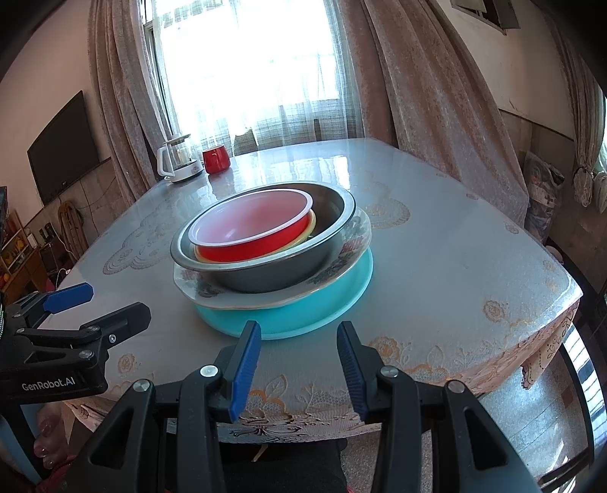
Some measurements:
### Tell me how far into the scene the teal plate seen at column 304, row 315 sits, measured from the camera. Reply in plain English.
Looking through the camera, the teal plate seen at column 304, row 315 is about 7.6 in away.

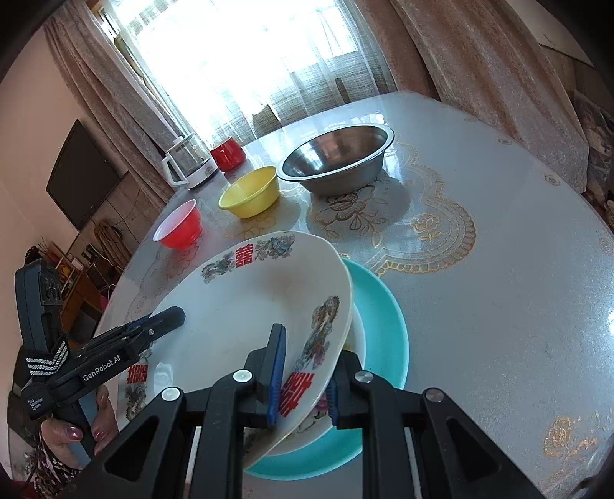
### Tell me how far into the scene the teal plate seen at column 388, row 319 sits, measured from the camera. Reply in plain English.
Looking through the camera, the teal plate seen at column 388, row 319 is about 6.5 in away.

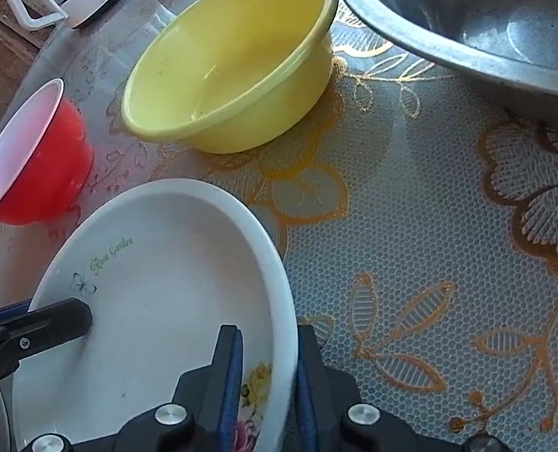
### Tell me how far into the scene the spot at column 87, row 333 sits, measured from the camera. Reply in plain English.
Looking through the camera, the spot at column 87, row 333 is about 7.1 in away.

